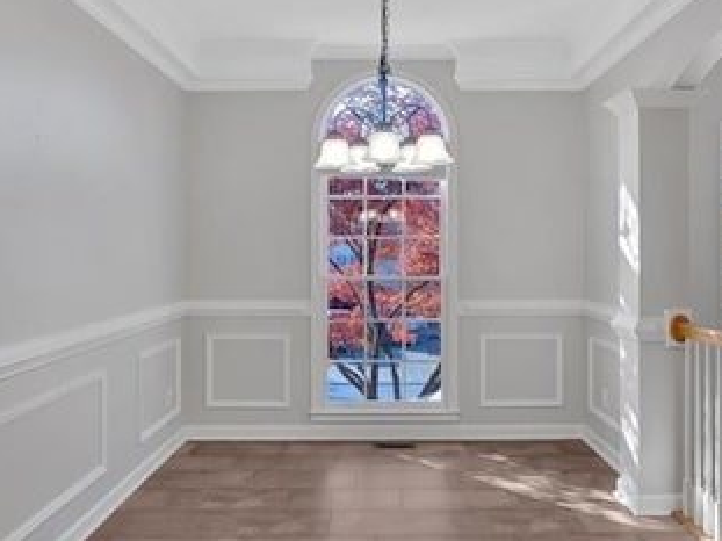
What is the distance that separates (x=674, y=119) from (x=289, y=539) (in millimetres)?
2967

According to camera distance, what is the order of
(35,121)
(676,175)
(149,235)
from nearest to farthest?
(35,121), (676,175), (149,235)

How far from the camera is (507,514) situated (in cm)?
398

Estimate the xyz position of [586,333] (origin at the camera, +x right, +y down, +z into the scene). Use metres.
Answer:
(1.68, 0.46, 5.51)

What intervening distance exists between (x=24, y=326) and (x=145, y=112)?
2.00 m

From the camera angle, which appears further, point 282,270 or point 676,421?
point 282,270

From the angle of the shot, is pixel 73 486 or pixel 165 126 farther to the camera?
pixel 165 126

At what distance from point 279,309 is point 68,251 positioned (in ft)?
7.57

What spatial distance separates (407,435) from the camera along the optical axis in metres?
5.64

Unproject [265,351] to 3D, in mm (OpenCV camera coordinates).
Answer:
(-714, 612, 5680)

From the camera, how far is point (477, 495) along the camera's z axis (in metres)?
4.29

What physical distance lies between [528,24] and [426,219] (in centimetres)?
159

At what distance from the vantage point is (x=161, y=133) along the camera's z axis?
5.01 metres

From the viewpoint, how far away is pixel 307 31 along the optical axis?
5.09 metres

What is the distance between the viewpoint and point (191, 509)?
4.16m

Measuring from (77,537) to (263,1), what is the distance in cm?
312

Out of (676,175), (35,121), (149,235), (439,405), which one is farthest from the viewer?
(439,405)

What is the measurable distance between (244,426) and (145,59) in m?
2.73

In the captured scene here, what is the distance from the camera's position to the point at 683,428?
3957 mm

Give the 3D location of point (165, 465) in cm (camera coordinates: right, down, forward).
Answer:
(-129, 129, 502)

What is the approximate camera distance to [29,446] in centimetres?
317

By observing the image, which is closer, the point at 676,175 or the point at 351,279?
the point at 676,175

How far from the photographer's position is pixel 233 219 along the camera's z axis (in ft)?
18.6
